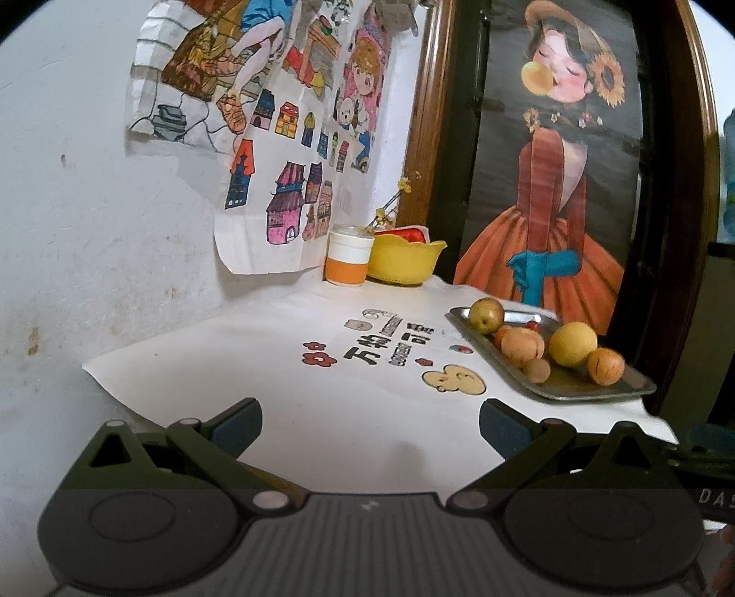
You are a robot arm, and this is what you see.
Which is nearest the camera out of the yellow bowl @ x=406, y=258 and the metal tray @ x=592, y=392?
The metal tray.

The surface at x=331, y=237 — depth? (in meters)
0.607 meters.

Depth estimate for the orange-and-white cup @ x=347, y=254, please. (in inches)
23.8 inches.

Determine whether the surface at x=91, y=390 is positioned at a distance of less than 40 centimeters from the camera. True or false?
True.

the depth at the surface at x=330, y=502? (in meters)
0.055 meters.

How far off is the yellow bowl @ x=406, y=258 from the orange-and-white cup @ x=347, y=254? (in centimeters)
12.7 centimeters.

